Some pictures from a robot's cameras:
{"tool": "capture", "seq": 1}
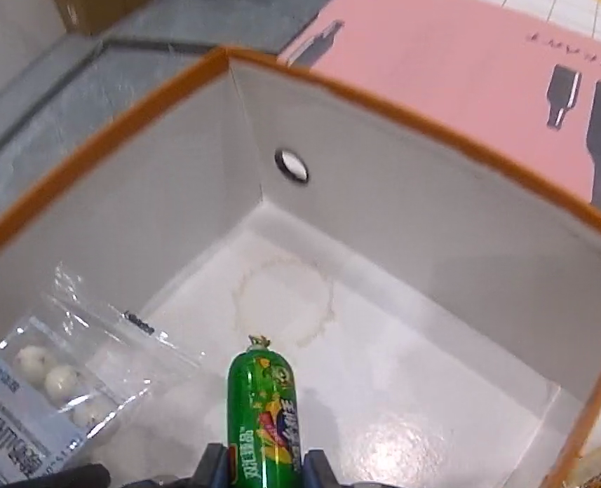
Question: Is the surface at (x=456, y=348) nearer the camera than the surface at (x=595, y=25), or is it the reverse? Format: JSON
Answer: {"estimate": "surface at (x=456, y=348)"}

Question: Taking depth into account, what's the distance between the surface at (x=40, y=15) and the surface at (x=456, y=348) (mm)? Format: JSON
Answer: {"estimate_mm": 1553}

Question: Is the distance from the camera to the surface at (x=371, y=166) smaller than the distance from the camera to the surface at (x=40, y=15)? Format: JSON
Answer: {"estimate": true}

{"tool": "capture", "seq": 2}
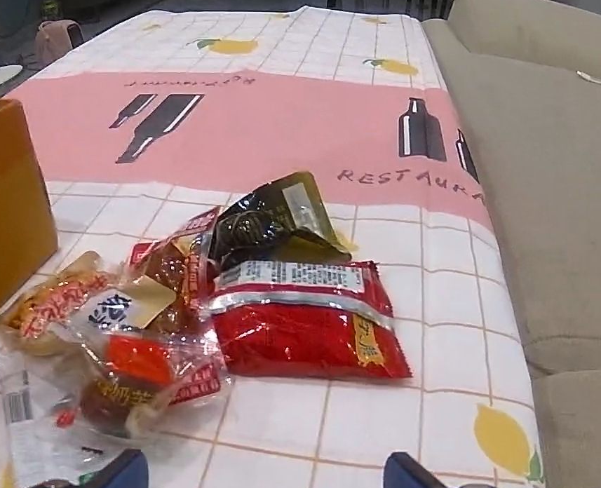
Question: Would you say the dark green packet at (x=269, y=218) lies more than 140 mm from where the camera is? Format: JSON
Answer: {"estimate": true}

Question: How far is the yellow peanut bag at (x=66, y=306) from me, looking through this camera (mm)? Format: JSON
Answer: {"estimate_mm": 257}

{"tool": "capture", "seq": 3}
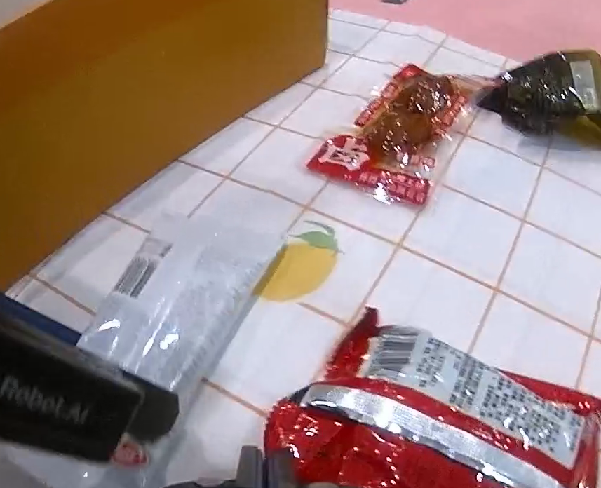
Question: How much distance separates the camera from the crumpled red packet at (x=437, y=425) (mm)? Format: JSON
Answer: {"estimate_mm": 153}

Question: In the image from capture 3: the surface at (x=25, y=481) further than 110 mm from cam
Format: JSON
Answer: {"estimate": true}

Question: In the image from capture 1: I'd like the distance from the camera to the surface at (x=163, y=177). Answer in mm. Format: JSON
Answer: {"estimate_mm": 252}

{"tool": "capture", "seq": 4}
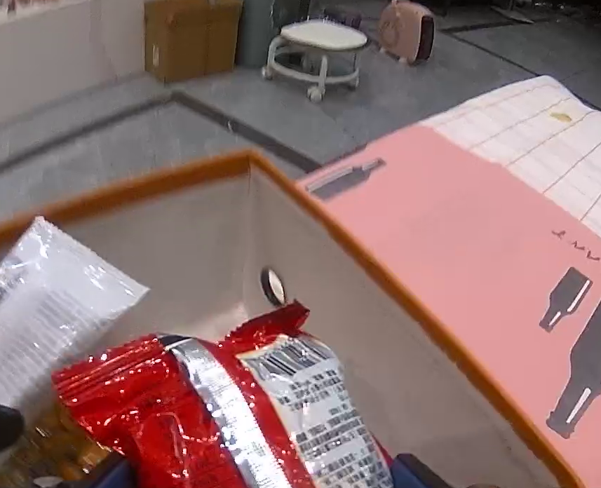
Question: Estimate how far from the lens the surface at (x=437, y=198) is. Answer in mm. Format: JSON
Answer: {"estimate_mm": 468}

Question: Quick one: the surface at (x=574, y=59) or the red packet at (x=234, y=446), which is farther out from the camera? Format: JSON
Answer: {"estimate": "surface at (x=574, y=59)"}

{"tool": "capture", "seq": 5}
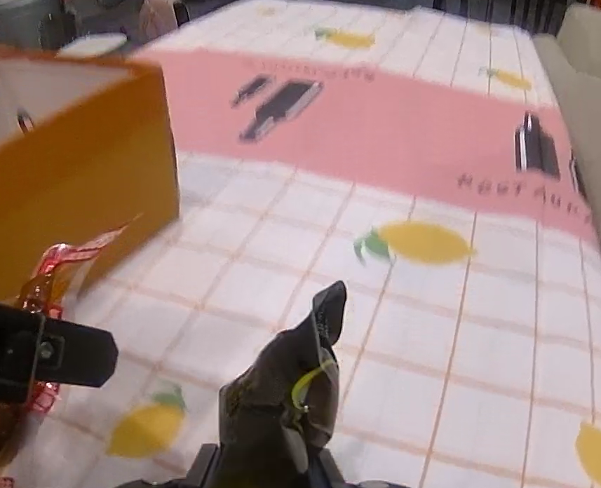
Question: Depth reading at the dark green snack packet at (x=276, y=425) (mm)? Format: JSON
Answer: {"estimate_mm": 112}

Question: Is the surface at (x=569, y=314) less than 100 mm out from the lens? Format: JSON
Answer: {"estimate": false}

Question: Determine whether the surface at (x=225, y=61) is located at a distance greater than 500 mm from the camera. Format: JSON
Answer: {"estimate": true}

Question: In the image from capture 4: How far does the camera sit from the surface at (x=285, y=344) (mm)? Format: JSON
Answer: {"estimate_mm": 144}

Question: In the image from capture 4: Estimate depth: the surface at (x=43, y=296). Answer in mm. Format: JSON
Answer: {"estimate_mm": 172}

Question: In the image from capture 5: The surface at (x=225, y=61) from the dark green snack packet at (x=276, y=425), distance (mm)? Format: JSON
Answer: {"estimate_mm": 630}

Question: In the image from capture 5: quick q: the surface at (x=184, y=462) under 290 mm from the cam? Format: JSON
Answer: {"estimate": true}

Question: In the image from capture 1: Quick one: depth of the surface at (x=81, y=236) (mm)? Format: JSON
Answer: {"estimate_mm": 226}

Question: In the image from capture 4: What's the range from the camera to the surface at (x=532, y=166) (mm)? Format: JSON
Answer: {"estimate_mm": 554}

